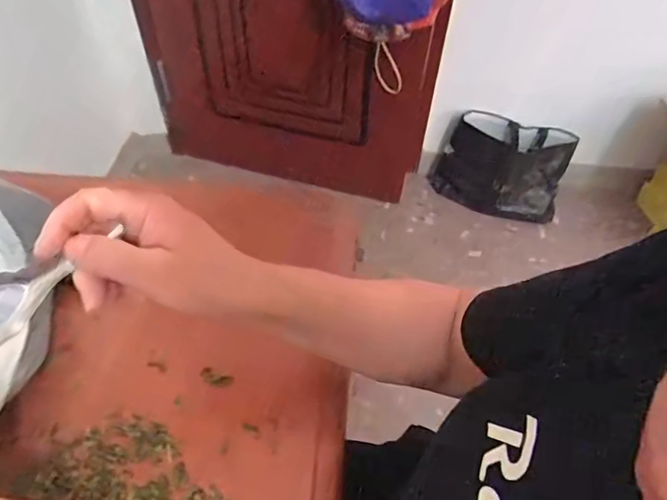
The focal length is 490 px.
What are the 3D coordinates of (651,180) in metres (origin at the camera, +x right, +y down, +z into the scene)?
(0.966, -0.212, 1.496)

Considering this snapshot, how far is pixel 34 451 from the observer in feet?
1.302

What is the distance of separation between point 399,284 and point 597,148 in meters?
1.510

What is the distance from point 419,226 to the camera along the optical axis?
1.513 meters

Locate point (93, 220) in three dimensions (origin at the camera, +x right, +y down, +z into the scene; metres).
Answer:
(-0.148, -0.018, 0.303)

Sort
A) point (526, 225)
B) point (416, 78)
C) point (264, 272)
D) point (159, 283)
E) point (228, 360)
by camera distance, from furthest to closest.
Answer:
point (526, 225) → point (416, 78) → point (228, 360) → point (264, 272) → point (159, 283)

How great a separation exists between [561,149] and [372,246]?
23.37 inches

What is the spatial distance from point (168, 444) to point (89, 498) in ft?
0.214

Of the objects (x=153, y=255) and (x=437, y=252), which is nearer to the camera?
(x=153, y=255)

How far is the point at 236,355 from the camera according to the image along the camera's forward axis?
0.465 metres

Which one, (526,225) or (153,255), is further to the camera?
(526,225)

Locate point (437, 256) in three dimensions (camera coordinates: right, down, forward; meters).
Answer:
(0.306, 0.019, 1.453)

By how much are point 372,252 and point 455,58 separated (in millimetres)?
573

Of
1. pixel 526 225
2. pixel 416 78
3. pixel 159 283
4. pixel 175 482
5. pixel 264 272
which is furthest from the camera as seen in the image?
pixel 526 225

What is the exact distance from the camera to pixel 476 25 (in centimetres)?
116.9

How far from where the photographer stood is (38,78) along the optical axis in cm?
141.4

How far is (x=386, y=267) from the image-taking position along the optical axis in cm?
141.4

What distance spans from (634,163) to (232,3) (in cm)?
139.7

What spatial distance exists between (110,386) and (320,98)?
113.8 centimetres

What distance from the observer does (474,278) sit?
1412 millimetres

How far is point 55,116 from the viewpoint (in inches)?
60.13

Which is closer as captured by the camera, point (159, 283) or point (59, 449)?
point (159, 283)

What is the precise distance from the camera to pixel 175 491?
38.3 centimetres
